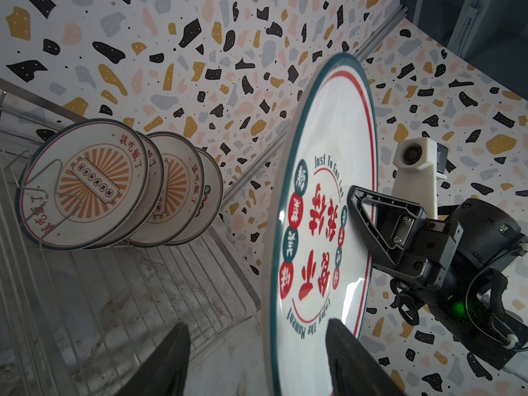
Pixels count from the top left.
### Depth estimate for the plate at pixel <84, 164>, please. [inches]
around 12 inches

### Relative to my gripper, is the plate at pixel <84, 164> on the left or the right?
left

